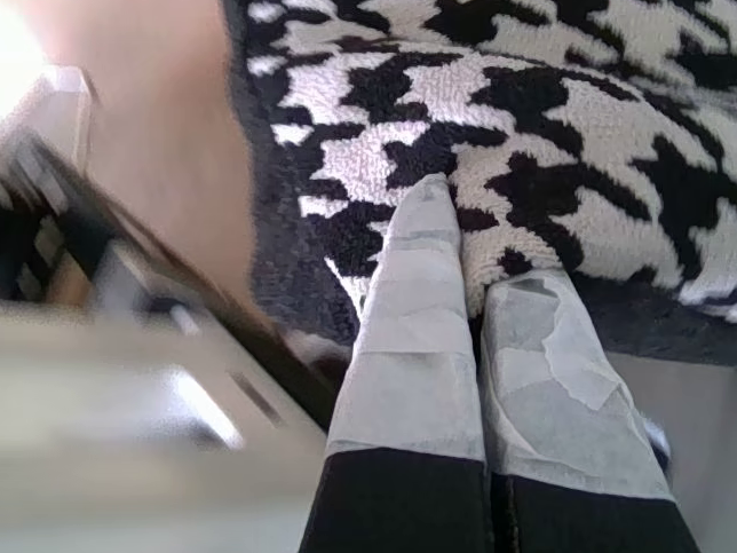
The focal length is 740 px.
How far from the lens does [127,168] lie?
1.439 metres

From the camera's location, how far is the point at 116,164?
1.464 metres

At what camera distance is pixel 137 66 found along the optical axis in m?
1.484

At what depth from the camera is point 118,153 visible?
1.466 meters

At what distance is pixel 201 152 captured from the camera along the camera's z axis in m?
1.311

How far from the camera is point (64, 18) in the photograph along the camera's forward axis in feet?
5.598

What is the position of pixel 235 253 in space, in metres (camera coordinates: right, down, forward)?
(-0.216, -0.039, 1.202)

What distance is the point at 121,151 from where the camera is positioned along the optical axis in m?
1.460

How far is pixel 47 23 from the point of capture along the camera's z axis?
175.0cm

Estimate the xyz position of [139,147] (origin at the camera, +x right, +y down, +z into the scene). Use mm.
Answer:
(-444, -252, 1431)

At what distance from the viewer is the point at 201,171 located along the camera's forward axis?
1301 millimetres

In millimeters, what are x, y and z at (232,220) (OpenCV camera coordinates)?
(-225, -95, 1226)
